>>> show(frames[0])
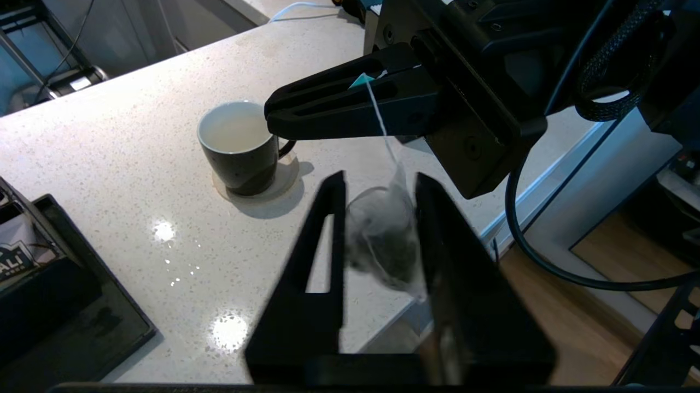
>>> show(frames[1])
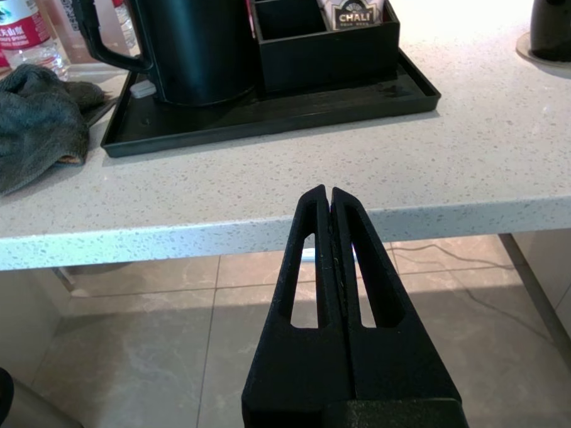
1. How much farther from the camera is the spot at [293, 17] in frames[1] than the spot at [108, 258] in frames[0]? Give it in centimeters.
11.3
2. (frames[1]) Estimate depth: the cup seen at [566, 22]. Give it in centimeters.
45.6
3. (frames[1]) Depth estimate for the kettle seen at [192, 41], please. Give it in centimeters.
43.8
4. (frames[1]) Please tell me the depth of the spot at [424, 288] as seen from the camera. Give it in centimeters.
126.6
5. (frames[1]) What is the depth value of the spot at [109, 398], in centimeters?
113.6
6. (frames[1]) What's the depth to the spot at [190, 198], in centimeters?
36.9
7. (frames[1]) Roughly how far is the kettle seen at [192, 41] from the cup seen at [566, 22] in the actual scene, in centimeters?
42.0
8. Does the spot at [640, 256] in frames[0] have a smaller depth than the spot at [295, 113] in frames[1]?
Nope.
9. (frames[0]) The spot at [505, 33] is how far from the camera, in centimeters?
14.0
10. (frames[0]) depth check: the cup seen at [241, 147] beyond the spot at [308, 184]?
Nope.
